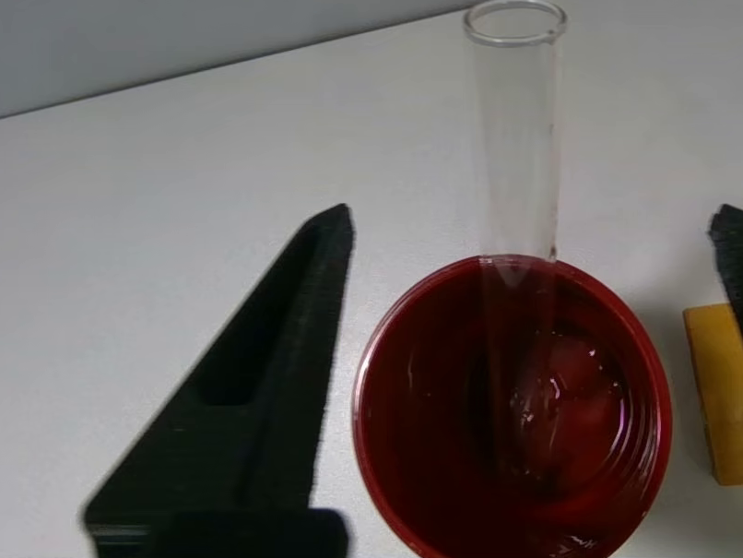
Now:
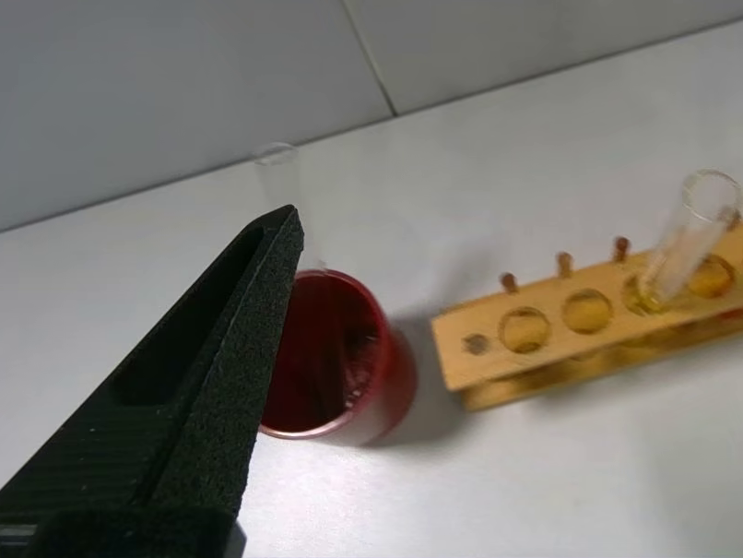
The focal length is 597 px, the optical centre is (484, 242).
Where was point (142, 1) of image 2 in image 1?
out of view
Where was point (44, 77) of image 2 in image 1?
out of view
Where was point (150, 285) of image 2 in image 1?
[236, 206]
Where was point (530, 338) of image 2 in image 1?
out of view
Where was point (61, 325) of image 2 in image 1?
[119, 247]
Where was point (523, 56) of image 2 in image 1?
out of view
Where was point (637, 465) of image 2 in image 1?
out of view
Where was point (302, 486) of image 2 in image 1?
hidden
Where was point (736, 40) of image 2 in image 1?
out of view
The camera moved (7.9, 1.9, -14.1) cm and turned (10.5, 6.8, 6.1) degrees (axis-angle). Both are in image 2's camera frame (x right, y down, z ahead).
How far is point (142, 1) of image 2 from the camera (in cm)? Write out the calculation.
Same point in image 1: out of view, so can't triangulate
Depth ≈ 30.4 cm
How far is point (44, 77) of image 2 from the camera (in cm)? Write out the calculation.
Same point in image 1: out of view, so can't triangulate
Depth ≈ 33.2 cm
